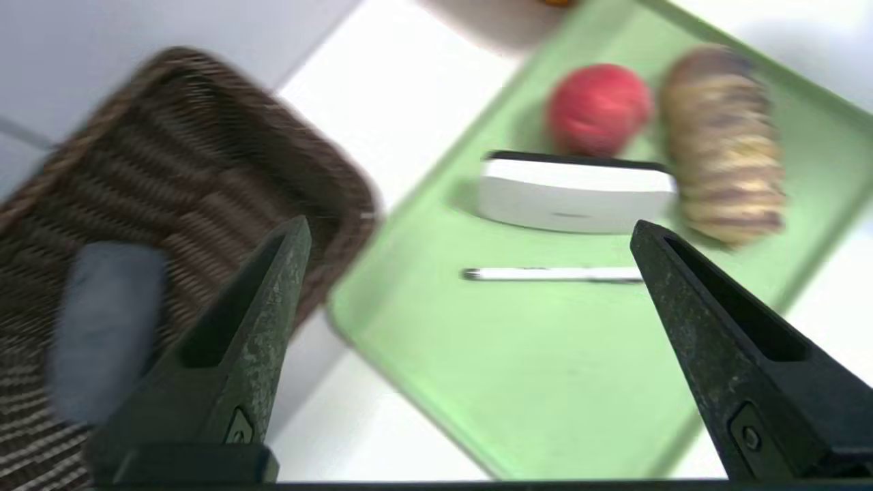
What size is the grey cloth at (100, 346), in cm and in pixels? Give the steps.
True size ≈ 12.2 cm
Endpoints: (80, 423), (127, 243)
Apparent size = √((127 - 80)² + (423 - 243)²) = 186 px
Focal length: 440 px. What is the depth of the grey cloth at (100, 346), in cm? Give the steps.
Distance = focal length · true size / apparent size = 440 · 12.2 / 186 = 28.9 cm
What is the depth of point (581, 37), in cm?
37.8
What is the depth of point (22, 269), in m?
0.30
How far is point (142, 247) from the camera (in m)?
0.32
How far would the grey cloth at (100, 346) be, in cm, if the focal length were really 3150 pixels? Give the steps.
Distance = focal length · true size / apparent size = 3150 · 12.2 / 186 = 206.6 cm
